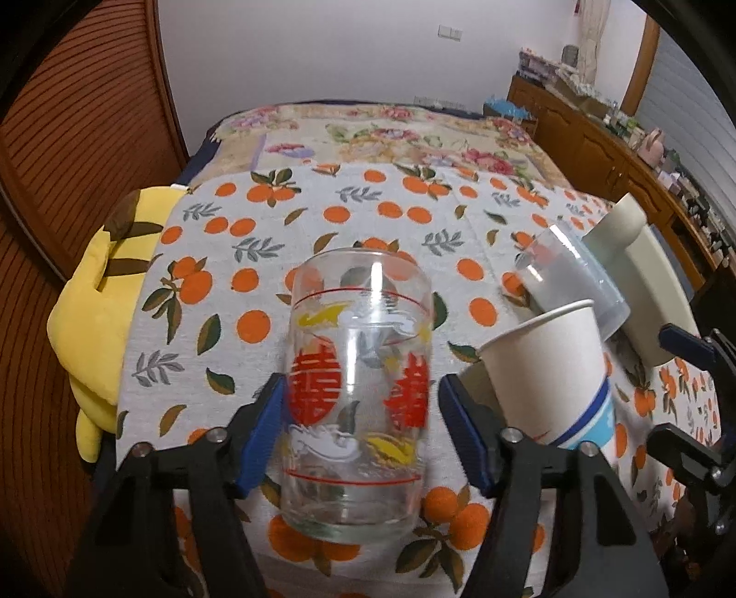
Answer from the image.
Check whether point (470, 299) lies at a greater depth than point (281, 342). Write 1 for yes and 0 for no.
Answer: 1
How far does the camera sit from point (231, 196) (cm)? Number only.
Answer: 21.3
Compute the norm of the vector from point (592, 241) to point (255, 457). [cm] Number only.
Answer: 24.1
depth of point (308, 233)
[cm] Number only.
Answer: 19.5
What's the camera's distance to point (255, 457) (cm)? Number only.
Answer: 7.3
